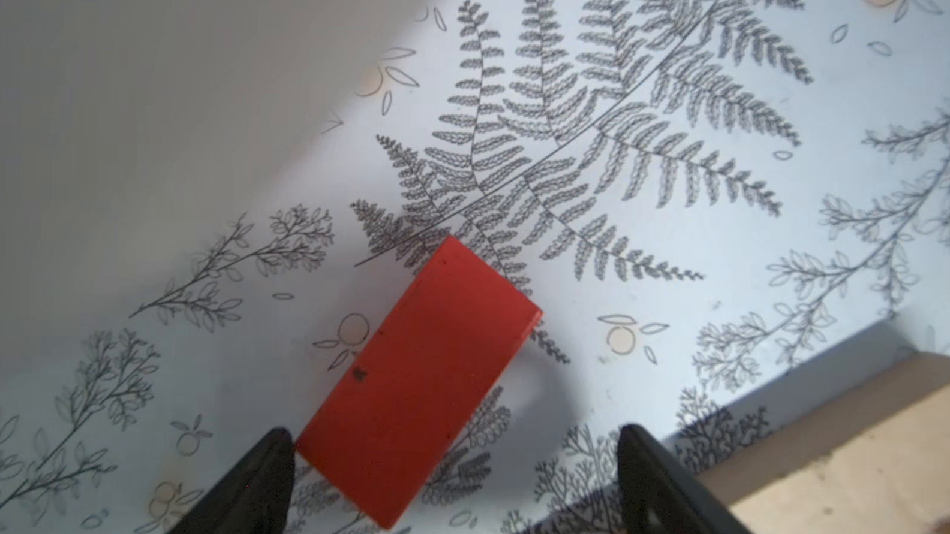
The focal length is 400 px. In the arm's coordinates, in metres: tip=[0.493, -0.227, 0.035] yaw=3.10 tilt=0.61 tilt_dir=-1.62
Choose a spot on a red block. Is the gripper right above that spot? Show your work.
Red block: at (417, 386)
Going straight down, the gripper lands at: (450, 441)
Error right in the image ≈ -0.007 m
Error up in the image ≈ 0.012 m
Image right, in the arm's axes = (cos(yaw), sin(yaw)) = (cos(3.10), sin(3.10)) = (-0.999, 0.042)
Image up, in the arm's axes = (-sin(yaw), cos(yaw)) = (-0.042, -0.999)
Move = error right × image right + error up × image up = -0.007 × (-0.999, 0.042) + 0.012 × (-0.042, -0.999) = (0.006, -0.012) m
Goal = tip + move = (0.493, -0.227) + (0.006, -0.012) = (0.499, -0.239) m
Length of the move = √(0.006² + (-0.012)²) = 0.013 m
Lined up (within 0.02 m)? 0.013 < 0.02, so yes
